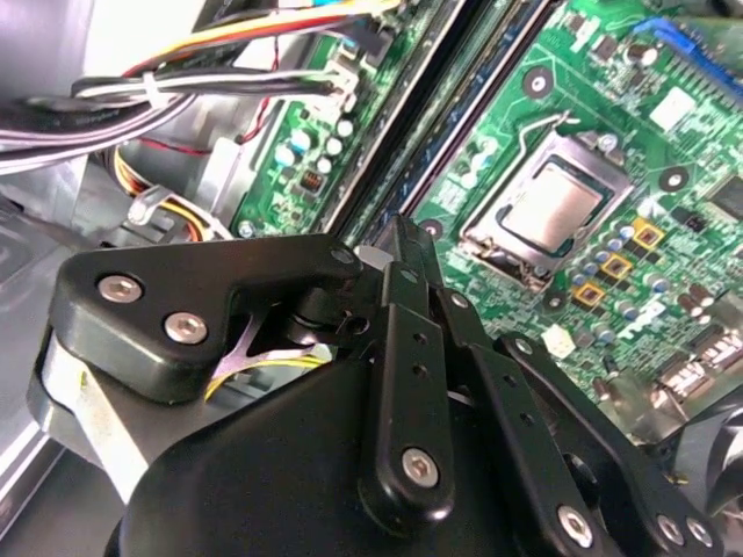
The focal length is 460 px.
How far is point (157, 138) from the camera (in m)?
0.209
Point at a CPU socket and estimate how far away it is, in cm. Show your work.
Location: (529, 225)
Edges: (492, 265), (600, 153)
Apparent size = sqrt((600 - 492)**2 + (265 - 153)**2) = 156 px
True size ~ 6.6 cm
Distance from the camera = focal length * true size / apparent size = 460 * 6.6 / 156 = 19.5 cm
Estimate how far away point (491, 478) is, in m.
0.079
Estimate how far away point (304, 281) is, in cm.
10.8
